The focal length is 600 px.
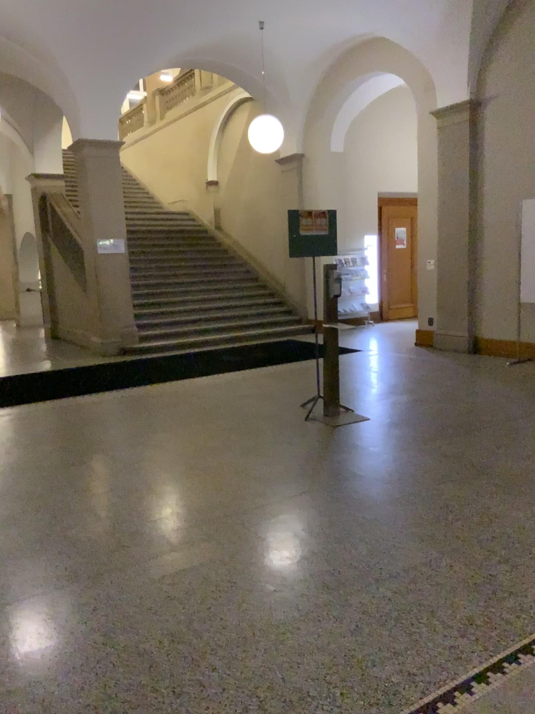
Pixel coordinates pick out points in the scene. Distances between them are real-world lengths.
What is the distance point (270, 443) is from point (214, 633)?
2344 mm

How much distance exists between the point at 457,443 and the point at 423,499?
3.54 feet

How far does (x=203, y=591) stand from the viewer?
2.53 meters

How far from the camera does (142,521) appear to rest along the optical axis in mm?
3260

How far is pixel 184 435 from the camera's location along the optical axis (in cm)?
488

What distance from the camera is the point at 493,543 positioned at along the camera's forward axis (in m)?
2.83

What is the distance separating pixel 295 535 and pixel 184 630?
889mm

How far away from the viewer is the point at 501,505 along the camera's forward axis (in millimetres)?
3238

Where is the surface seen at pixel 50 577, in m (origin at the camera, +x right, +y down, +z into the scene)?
(-0.98, 1.04, 2.71)

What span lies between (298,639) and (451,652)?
0.54 m

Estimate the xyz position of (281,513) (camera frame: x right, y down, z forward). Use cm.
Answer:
(8, 90, 329)

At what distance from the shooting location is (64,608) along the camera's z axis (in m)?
2.46

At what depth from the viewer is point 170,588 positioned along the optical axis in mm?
2564

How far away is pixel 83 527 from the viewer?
3221 millimetres

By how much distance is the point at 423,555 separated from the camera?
2760mm

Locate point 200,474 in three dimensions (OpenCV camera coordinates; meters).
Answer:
(-0.44, 0.83, 3.96)
